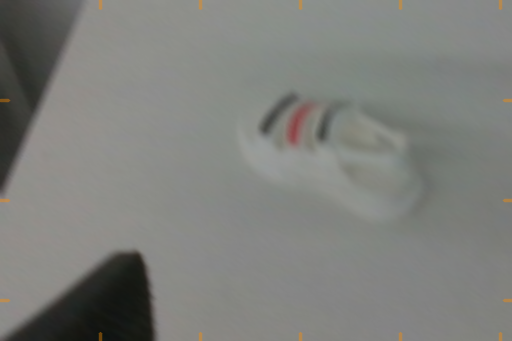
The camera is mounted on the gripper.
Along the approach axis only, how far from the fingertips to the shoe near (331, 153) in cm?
26.9 centimeters or so.
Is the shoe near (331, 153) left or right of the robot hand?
The answer is left.
